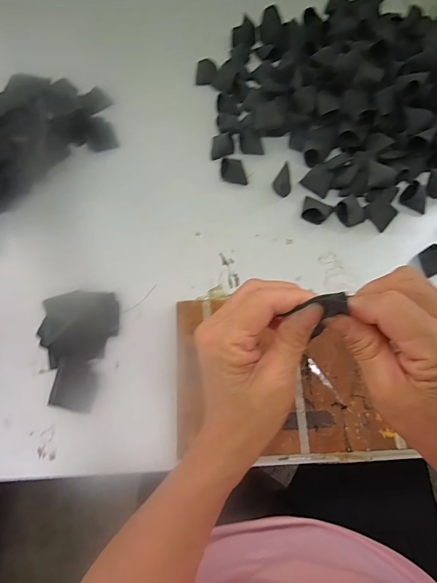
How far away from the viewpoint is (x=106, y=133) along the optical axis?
0.536m

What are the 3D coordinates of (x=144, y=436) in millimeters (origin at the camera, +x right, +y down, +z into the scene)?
(-83, 164, 391)

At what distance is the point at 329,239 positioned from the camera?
18.88 inches

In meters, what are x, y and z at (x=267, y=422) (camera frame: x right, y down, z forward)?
(0.027, 0.073, 0.194)

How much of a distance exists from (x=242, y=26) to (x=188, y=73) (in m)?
0.132

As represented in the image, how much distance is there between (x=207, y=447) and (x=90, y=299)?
274mm

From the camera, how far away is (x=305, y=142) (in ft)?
1.702

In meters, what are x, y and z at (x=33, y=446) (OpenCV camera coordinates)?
(-0.201, 0.169, 0.377)

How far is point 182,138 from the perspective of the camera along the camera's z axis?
543mm

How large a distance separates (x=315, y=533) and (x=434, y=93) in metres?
0.596

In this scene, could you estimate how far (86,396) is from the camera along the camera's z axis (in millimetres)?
398

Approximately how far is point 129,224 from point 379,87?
0.410 metres

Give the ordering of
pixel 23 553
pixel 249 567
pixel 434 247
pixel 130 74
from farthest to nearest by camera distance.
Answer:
pixel 23 553
pixel 130 74
pixel 434 247
pixel 249 567

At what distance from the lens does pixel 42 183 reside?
1.625ft

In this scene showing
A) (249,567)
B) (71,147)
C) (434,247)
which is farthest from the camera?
(71,147)

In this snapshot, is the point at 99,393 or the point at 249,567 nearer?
the point at 249,567

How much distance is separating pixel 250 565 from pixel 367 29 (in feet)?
2.373

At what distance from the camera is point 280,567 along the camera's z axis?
305 millimetres

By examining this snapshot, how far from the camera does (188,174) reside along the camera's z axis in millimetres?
520

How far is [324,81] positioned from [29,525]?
52.10 inches

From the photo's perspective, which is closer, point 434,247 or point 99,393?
point 99,393

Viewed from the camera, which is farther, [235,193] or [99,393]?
[235,193]

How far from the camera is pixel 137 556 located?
0.222 meters
